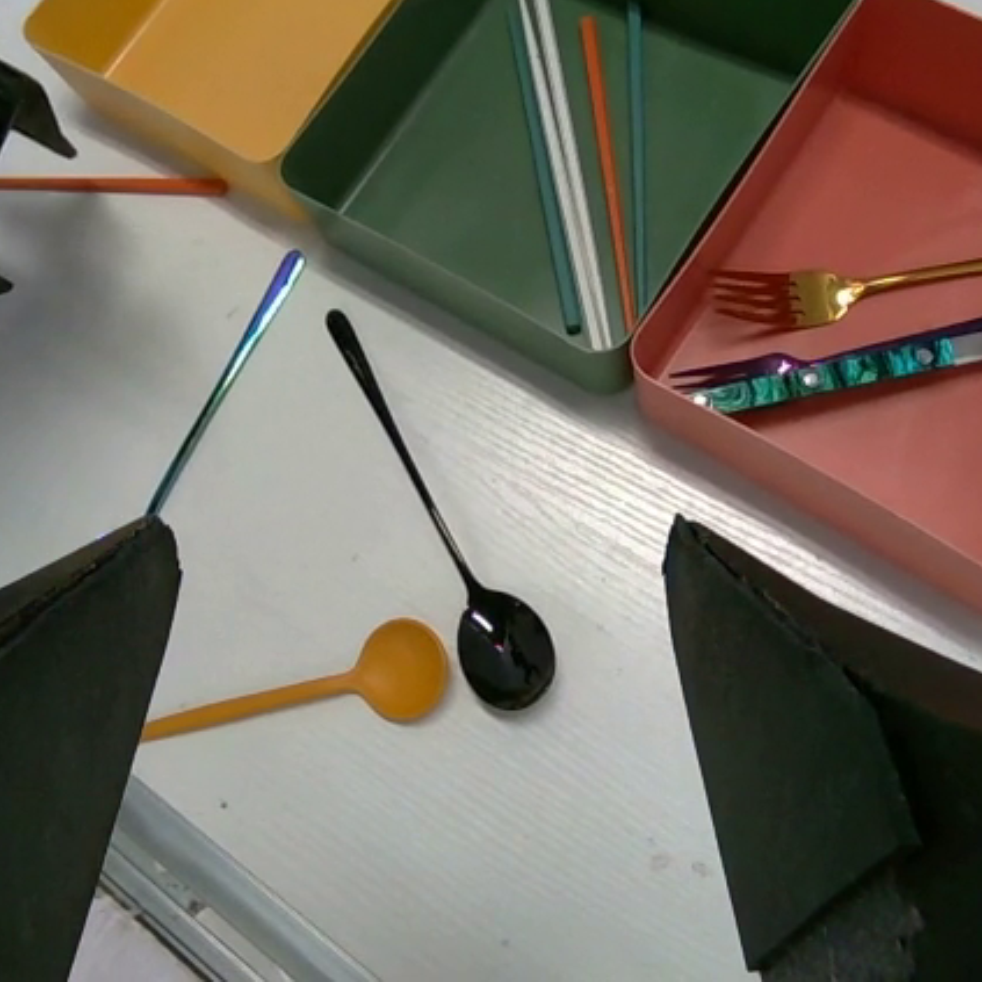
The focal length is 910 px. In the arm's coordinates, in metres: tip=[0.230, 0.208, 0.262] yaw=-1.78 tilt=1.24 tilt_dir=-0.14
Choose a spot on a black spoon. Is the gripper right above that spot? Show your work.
Black spoon: at (507, 651)
Spot straight below the gripper: (565, 674)
Gap right in the image ~ -0.022 m
Gap up in the image ~ 0.009 m
Image right, in the arm's axes = (cos(yaw), sin(yaw)) = (cos(-1.78), sin(-1.78)) = (-0.208, -0.978)
Image up, in the arm's axes = (-sin(yaw), cos(yaw)) = (0.978, -0.208)
Move = gap right * image right + gap up * image up = -0.022 * (-0.208, -0.978) + 0.009 * (0.978, -0.208) = (0.013, 0.020) m
Target = tip + move = (0.230, 0.208) + (0.013, 0.020) = (0.243, 0.228) m
Distance to move = sqrt(0.013**2 + 0.020**2) = 0.024 m
Lined up (within 0.02 m)? 0.024 >= 0.02, so no
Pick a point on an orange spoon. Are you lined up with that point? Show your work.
Orange spoon: at (398, 674)
Spot straight below the gripper: (565, 674)
Gap right in the image ~ -0.070 m
Gap up in the image ~ 0.001 m
Image right, in the arm's axes = (cos(yaw), sin(yaw)) = (cos(-1.78), sin(-1.78)) = (-0.208, -0.978)
Image up, in the arm's axes = (-sin(yaw), cos(yaw)) = (0.978, -0.208)
Move = gap right * image right + gap up * image up = -0.070 * (-0.208, -0.978) + 0.001 * (0.978, -0.208) = (0.016, 0.068) m
Target = tip + move = (0.230, 0.208) + (0.016, 0.068) = (0.246, 0.276) m
Distance to move = sqrt(0.016**2 + 0.068**2) = 0.070 m
Lined up (within 0.02 m)? 0.070 >= 0.02, so no
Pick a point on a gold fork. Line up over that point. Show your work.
Gold fork: at (806, 298)
Spot straight below the gripper: (565, 674)
Gap right in the image ~ 0.112 m
Gap up in the image ~ 0.159 m
Image right, in the arm's axes = (cos(yaw), sin(yaw)) = (cos(-1.78), sin(-1.78)) = (-0.208, -0.978)
Image up, in the arm's axes = (-sin(yaw), cos(yaw)) = (0.978, -0.208)
Move = gap right * image right + gap up * image up = 0.112 * (-0.208, -0.978) + 0.159 * (0.978, -0.208) = (0.132, -0.143) m
Target = tip + move = (0.230, 0.208) + (0.132, -0.143) = (0.362, 0.065) m
Distance to move = sqrt(0.132**2 + (-0.143)**2) = 0.195 m
Lined up before the move (within 0.02 m)? 0.195 >= 0.02, so no
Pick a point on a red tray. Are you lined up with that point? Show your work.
Red tray: at (946, 135)
Spot straight below the gripper: (565, 674)
Gap right in the image ~ 0.184 m
Gap up in the image ~ 0.237 m
Image right, in the arm's axes = (cos(yaw), sin(yaw)) = (cos(-1.78), sin(-1.78)) = (-0.208, -0.978)
Image up, in the arm's axes = (-sin(yaw), cos(yaw)) = (0.978, -0.208)
Move = gap right * image right + gap up * image up = 0.184 * (-0.208, -0.978) + 0.237 * (0.978, -0.208) = (0.194, -0.229) m
Target = tip + move = (0.230, 0.208) + (0.194, -0.229) = (0.424, -0.021) m
Distance to move = sqrt(0.194**2 + (-0.229)**2) = 0.300 m
Lined up (within 0.02 m)? 0.300 >= 0.02, so no
